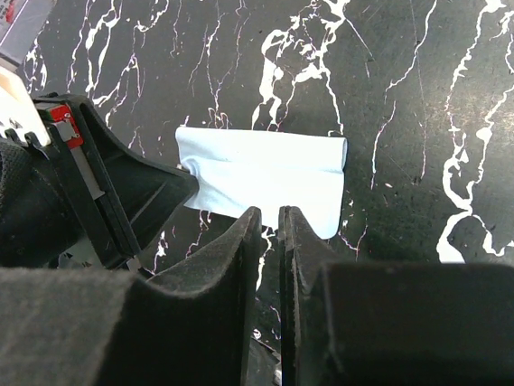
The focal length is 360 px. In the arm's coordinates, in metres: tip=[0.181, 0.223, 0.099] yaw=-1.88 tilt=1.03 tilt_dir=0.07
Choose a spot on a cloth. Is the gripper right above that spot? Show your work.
Cloth: at (268, 171)
Spot straight below the gripper: (343, 204)
Error right in the picture ≈ -0.055 m
Error up in the picture ≈ 0.021 m
Picture right, in the arm's axes = (cos(yaw), sin(yaw)) = (cos(-1.88), sin(-1.88)) = (-0.304, -0.953)
Picture up, in the arm's axes = (-sin(yaw), cos(yaw)) = (0.953, -0.304)
Move = error right · picture right + error up · picture up = -0.055 · (-0.304, -0.953) + 0.021 · (0.953, -0.304) = (0.037, 0.046) m
New position = tip + move = (0.181, 0.223) + (0.037, 0.046) = (0.218, 0.269) m
Length of the move = √(0.037² + 0.046²) = 0.059 m
Lined up (within 0.02 m)? 0.059 ≥ 0.02, so no
